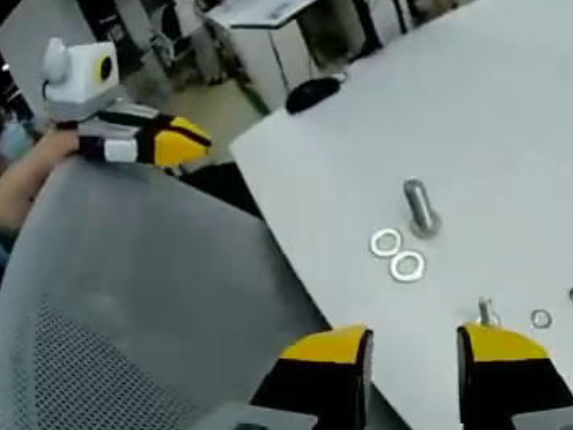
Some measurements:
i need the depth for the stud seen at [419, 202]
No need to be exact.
30 centimetres
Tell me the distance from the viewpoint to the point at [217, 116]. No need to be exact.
353 centimetres
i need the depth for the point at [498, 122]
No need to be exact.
37 centimetres
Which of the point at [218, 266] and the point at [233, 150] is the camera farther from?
The point at [233, 150]
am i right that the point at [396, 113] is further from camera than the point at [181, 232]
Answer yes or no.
Yes
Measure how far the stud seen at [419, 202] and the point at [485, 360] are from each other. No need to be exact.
24 centimetres
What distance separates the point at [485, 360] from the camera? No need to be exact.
7 centimetres
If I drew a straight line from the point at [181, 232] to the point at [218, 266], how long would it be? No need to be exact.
5 centimetres
